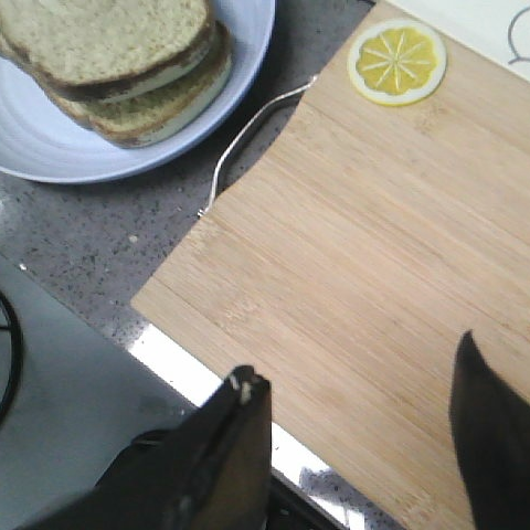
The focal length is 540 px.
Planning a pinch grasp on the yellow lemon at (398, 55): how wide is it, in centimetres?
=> About 6cm.
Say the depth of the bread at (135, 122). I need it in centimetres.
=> About 32cm.
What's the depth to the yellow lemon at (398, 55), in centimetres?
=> About 33cm.
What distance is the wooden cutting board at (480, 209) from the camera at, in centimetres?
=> About 30cm.
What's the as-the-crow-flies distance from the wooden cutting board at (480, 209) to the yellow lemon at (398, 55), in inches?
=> About 4in.
